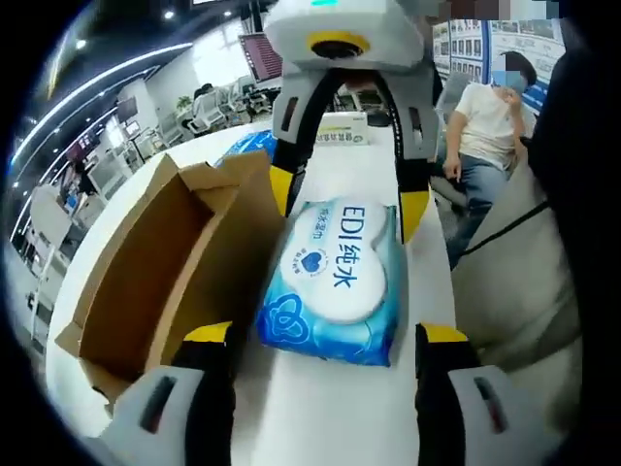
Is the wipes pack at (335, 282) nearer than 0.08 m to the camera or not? No
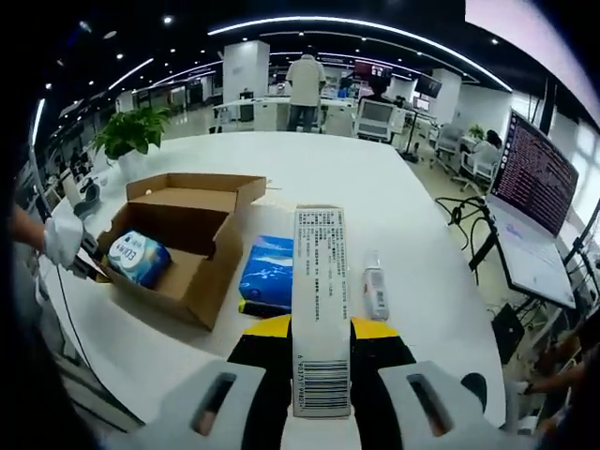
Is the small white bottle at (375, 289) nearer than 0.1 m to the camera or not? No
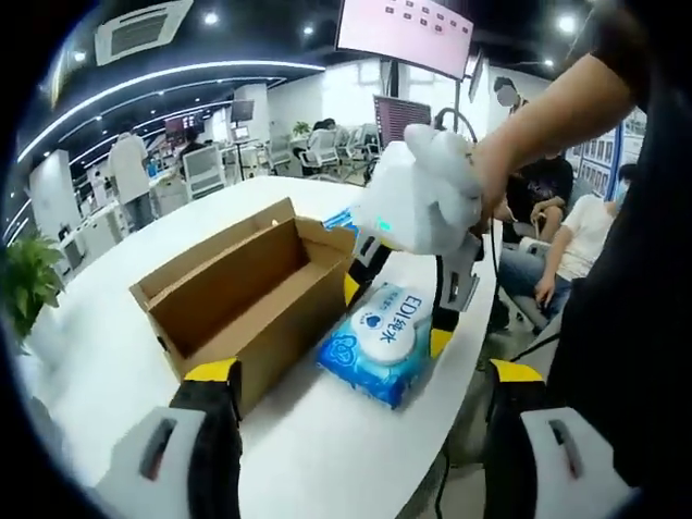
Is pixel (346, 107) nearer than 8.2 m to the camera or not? Yes
